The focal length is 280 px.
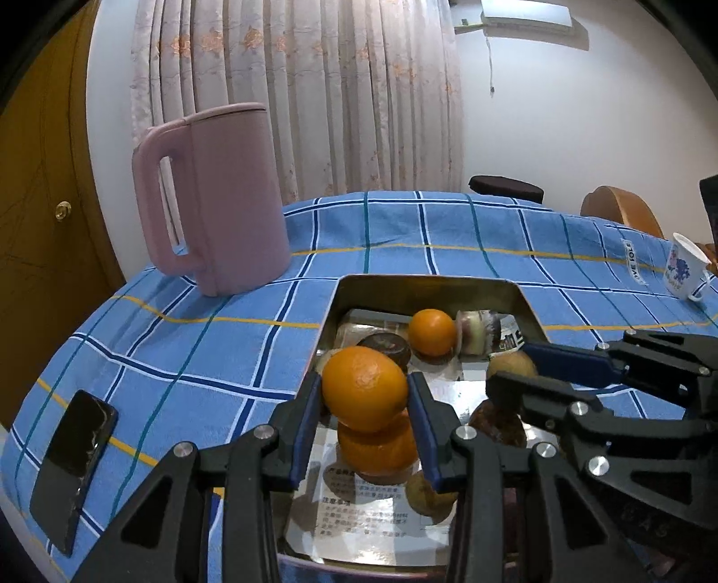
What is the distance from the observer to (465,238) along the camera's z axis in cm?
35.2

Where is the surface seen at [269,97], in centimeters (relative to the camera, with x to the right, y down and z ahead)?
(-34.8, -79.5, 76.7)

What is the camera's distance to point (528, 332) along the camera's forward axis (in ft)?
0.578

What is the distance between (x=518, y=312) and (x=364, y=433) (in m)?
0.156

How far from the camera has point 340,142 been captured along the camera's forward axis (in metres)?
1.122

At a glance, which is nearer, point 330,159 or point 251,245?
point 251,245

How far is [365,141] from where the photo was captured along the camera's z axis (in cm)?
118.5

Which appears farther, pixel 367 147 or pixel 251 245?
pixel 367 147

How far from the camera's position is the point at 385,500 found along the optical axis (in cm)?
11.9

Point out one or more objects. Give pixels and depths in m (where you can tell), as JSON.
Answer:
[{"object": "black phone", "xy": [74, 453]}, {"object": "tall pink jug", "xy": [216, 202], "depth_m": 0.241}, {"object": "open metal tray", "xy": [426, 287], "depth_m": 0.219}, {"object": "white flowered cup", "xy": [685, 274]}]

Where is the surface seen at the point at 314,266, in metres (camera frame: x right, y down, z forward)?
(-0.059, -0.053, 0.337)

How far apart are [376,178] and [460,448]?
55.87 inches

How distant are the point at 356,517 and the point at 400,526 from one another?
2.3cm

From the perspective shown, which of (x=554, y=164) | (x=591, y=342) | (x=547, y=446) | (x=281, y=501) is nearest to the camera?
(x=547, y=446)

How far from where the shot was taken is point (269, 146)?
10.42 inches

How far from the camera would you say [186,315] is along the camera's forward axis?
26.4 cm

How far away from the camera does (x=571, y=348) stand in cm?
10.6

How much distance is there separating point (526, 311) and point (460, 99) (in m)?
2.569
